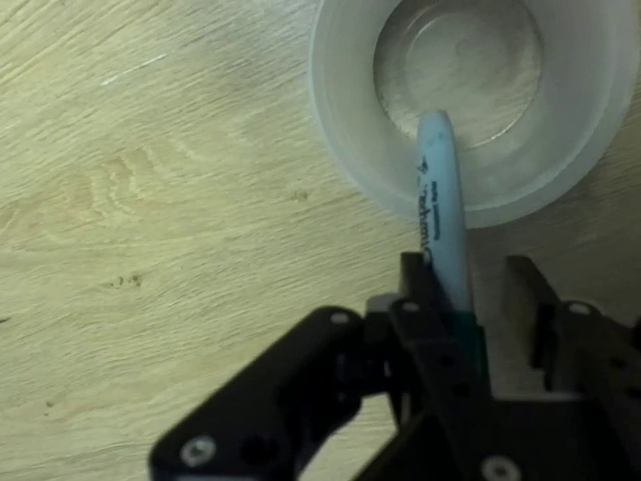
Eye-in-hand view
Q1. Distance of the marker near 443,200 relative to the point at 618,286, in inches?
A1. 6.2 in.

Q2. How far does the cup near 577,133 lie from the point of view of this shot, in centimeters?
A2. 18.4 cm.

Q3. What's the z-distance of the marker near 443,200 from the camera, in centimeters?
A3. 16.8 cm.

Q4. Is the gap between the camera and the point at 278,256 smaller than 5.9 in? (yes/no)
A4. No.

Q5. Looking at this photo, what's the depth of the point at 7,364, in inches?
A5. 14.5 in.

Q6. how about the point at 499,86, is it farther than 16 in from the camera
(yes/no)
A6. No.

